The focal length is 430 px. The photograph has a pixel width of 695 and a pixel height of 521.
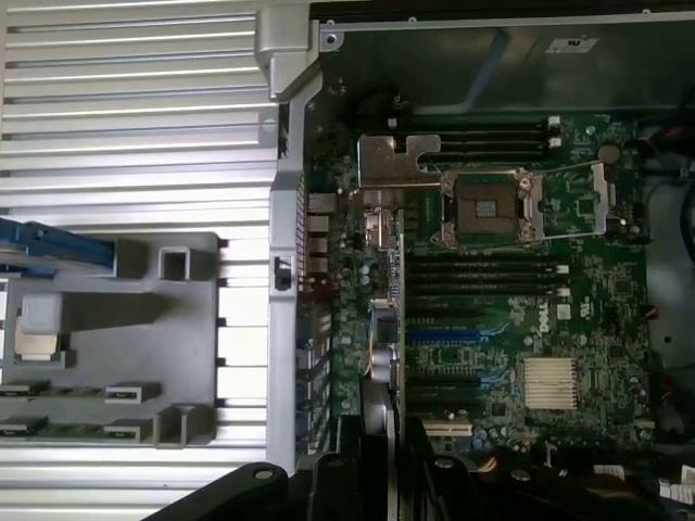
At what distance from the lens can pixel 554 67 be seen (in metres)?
0.321

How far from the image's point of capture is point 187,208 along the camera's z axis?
43.9 cm

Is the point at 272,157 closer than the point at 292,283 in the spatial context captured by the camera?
No

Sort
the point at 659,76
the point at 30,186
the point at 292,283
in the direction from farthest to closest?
1. the point at 30,186
2. the point at 659,76
3. the point at 292,283

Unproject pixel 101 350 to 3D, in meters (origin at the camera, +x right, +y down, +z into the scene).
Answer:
(-0.245, 0.084, 0.424)

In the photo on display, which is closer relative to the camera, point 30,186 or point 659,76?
point 659,76

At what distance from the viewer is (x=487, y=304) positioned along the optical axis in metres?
0.391

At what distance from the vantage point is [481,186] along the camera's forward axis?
39.7 cm

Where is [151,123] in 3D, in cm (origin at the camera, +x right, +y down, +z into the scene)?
(-20.6, -15.1, 44.8)

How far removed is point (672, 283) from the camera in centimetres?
38.4

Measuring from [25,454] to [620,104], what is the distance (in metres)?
0.668

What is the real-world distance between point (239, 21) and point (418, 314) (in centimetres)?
35.7

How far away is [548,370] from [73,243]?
0.417 meters

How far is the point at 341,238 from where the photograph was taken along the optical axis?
401 mm

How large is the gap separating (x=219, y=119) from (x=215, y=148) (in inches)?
1.19

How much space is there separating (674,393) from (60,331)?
1.633ft

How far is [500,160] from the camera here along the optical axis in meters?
0.399

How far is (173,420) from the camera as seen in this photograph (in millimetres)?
394

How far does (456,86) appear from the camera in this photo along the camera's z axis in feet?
1.168

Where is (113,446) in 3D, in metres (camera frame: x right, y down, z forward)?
(-0.233, 0.181, 0.423)

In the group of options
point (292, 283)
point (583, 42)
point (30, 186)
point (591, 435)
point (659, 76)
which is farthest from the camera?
point (30, 186)

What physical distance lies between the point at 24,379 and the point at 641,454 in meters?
0.587

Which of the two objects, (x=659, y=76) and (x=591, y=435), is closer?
(x=659, y=76)
